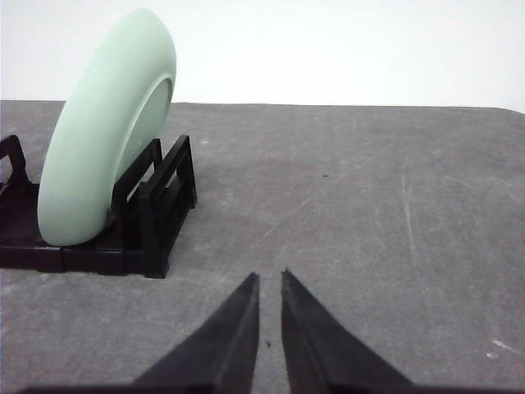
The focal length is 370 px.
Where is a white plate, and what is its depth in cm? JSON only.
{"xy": [116, 110], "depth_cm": 22.7}
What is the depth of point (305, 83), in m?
0.686
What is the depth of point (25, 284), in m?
0.295
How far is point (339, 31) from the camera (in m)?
0.643
